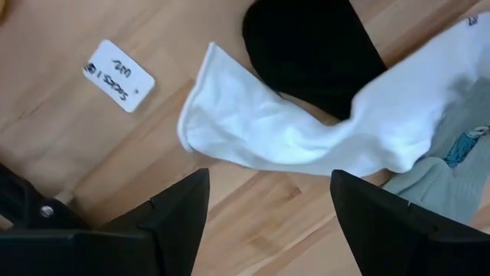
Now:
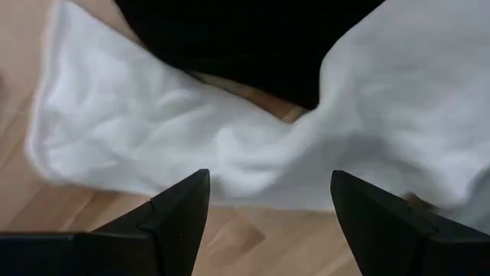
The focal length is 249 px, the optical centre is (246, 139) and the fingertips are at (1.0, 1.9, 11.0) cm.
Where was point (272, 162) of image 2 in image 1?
[319, 147]
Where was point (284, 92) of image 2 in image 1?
[328, 109]
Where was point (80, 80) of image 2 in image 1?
[216, 90]
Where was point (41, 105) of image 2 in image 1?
[190, 103]
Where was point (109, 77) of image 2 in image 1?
[233, 90]
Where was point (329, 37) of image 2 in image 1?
[359, 81]
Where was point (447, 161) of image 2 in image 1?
[405, 150]
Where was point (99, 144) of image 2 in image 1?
[218, 128]
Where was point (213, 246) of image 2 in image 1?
[270, 197]
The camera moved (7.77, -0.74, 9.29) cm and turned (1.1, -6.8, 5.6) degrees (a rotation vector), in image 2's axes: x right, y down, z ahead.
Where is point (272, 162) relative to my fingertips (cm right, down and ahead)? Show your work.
In image 1: (319, 147)
Lens distortion: small
With the camera's turn undone = (319, 147) rotated by (-1.1, 6.8, -5.6) degrees = (353, 143)
Parallax in x = 353 - 272 = 81 px
Pixels from centre = 353 - 246 = 107 px
Depth = (focal length × move right - pixels from centre × move ahead) / parallax = (249 × 7.77 - 107 × 9.29) / 81 = (1934.73 - 994.03) / 81 = 940.7 / 81 = 11.6 cm
Right of the camera = (x - centre x) × depth / focal length = (272 - 246) × 11.6 / 249 = 1.2 cm
Down from the camera = (y - centre y) × depth / focal length = (162 - 139) × 11.6 / 249 = 1.1 cm
Offset = (right, down, depth) - fingertips = (1.2, 1.1, 11.6) - (1.0, 1.9, 11.0) = (0.2, -0.8, 0.6) cm
Would the fingertips close on that exact spot? maybe
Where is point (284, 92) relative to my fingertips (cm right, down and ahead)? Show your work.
In image 1: (328, 109)
Lens distortion: small
With the camera's turn undone = (328, 109) rotated by (-1.1, 6.8, -5.6) degrees = (359, 103)
Parallax in x = 359 - 284 = 75 px
Pixels from centre = 359 - 246 = 113 px
Depth = (focal length × move right - pixels from centre × move ahead) / parallax = (249 × 7.77 - 113 × 9.29) / 75 = (1934.73 - 1049.77) / 75 = 884.96 / 75 = 11.8 cm
Right of the camera = (x - centre x) × depth / focal length = (284 - 246) × 11.8 / 249 = 1.8 cm
Down from the camera = (y - centre y) × depth / focal length = (92 - 139) × 11.8 / 249 = -2.2 cm
Offset = (right, down, depth) - fingertips = (1.8, -2.2, 11.8) - (1.0, 1.9, 11.0) = (0.8, -4.1, 0.8) cm
Would the fingertips close on that exact spot? no
